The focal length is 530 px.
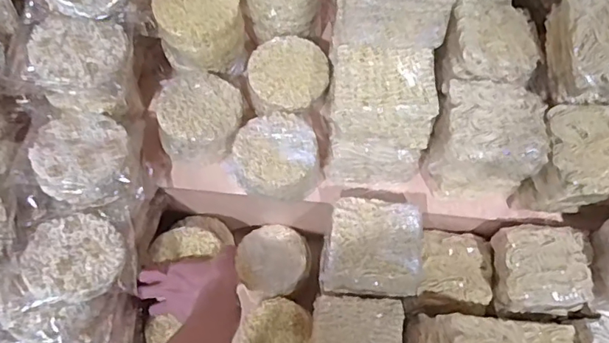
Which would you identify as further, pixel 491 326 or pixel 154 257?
pixel 154 257

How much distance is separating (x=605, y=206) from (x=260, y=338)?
0.522 m

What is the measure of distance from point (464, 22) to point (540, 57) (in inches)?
4.38

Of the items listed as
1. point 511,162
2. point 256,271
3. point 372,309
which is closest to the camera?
point 511,162

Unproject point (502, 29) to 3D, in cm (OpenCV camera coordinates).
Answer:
(25.9, -18.5, 67.6)

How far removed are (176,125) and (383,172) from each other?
0.288m

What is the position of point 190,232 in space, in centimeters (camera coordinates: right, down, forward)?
(-16.3, 8.9, 77.6)

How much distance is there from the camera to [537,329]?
2.379ft

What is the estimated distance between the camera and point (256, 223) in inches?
34.90

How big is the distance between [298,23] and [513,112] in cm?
32.8

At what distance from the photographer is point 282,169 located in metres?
0.707

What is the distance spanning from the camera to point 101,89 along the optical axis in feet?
2.256

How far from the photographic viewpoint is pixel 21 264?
63.4 centimetres

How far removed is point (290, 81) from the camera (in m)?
0.754

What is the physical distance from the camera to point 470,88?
654mm

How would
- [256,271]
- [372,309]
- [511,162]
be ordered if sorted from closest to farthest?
[511,162] < [372,309] < [256,271]

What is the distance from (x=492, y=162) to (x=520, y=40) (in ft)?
0.595

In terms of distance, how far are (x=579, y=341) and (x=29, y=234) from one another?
0.752 metres

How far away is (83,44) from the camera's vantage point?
68.9cm

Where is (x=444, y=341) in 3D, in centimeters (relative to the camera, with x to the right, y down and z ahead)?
(17.9, 21.6, 66.0)

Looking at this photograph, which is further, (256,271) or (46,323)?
(256,271)

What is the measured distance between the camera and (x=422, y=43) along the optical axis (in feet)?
2.116

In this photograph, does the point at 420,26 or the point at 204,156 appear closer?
the point at 420,26
